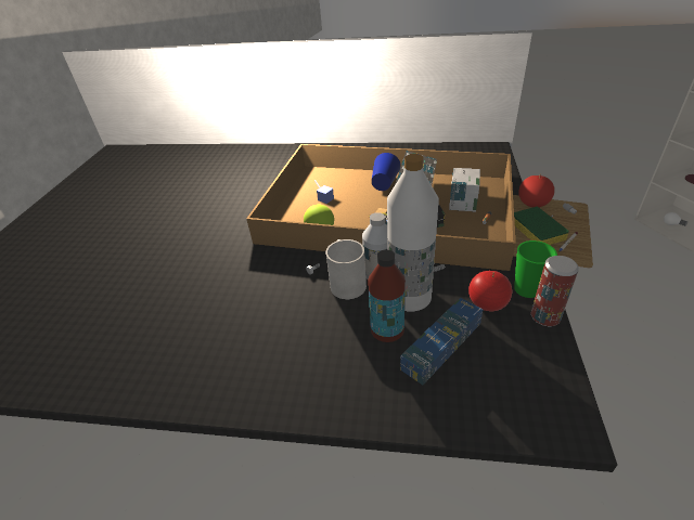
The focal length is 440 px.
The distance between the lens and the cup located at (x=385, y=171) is forty-six inches.
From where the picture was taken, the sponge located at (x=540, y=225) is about forty inches away.
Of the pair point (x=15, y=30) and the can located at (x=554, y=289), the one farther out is point (x=15, y=30).
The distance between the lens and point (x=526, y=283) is thirty-four inches.
